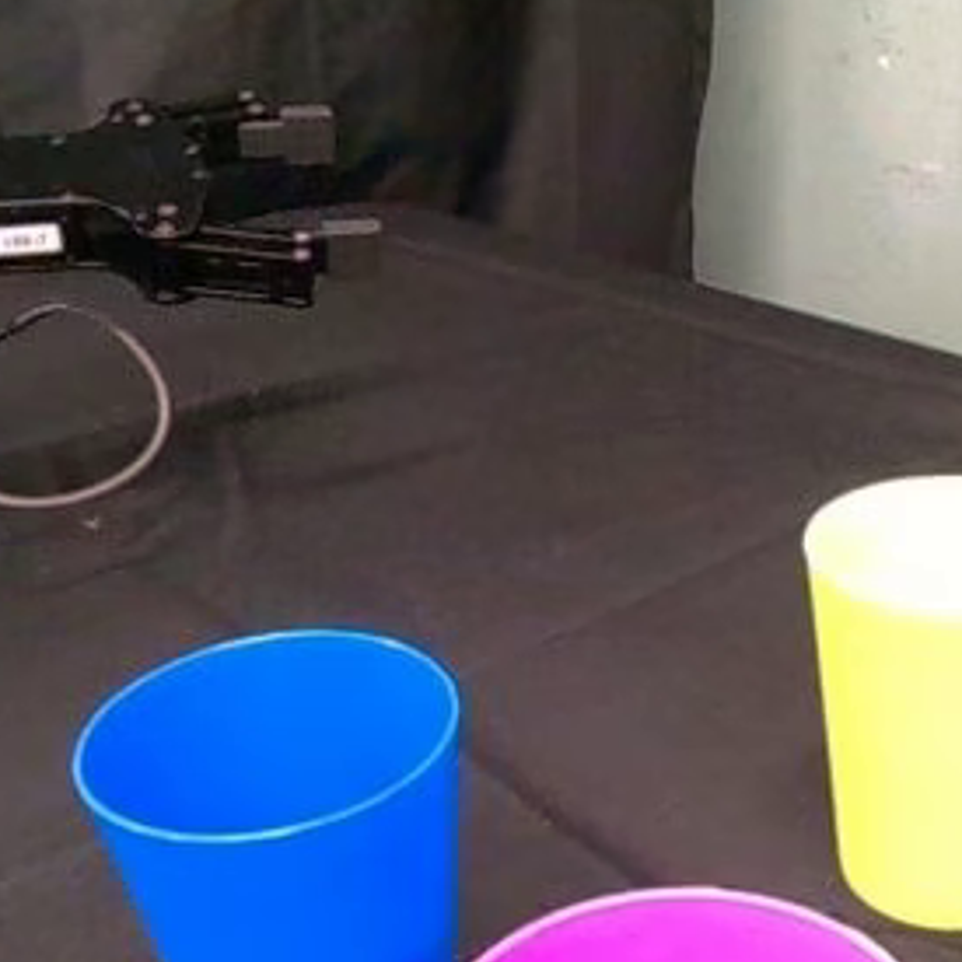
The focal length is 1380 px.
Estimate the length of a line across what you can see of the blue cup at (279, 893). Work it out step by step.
Real span ~ 5.3 cm
Edge pixels: (159, 952), (455, 810)
Span in pixels = sqrt((455 - 159)**2 + (952 - 810)**2) = 328 px
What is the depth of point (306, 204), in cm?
92.5
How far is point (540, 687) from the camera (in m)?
0.39
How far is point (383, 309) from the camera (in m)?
0.71
